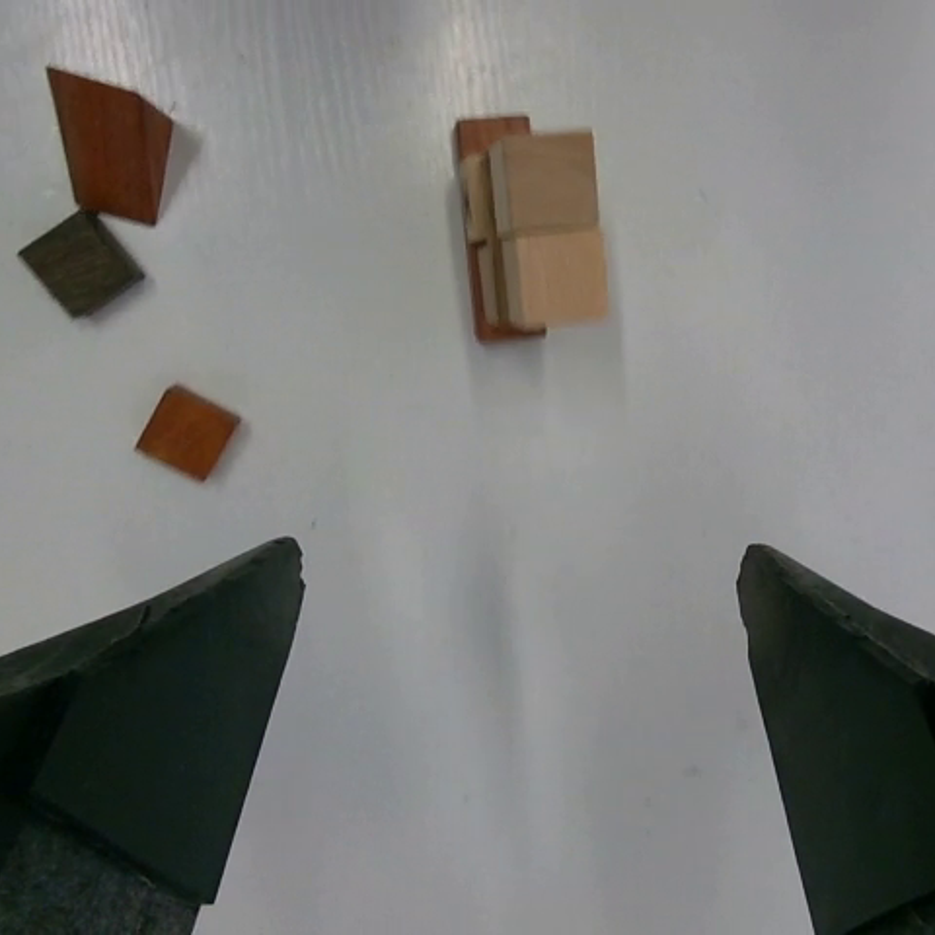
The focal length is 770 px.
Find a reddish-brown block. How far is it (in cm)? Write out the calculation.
Pixel: (189, 429)
Opposite edges: (154, 415), (223, 451)
Size in the image = √((223 − 154)² + (451 − 415)²) = 78 px
Physical size ≈ 3.0 cm
Depth = focal length × physical size ÷ size in the image = 770 × 3.0 ÷ 78 = 29.6 cm
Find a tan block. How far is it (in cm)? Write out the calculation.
Pixel: (544, 186)
Opposite edges: (539, 136), (549, 229)
Size in the image = √((549 − 539)² + (229 − 136)²) = 94 px
Physical size ≈ 2.8 cm
Depth = focal length × physical size ÷ size in the image = 770 × 2.8 ÷ 94 = 22.9 cm
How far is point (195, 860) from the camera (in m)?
0.11
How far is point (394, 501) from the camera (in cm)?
34.5
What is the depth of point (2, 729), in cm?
6.9
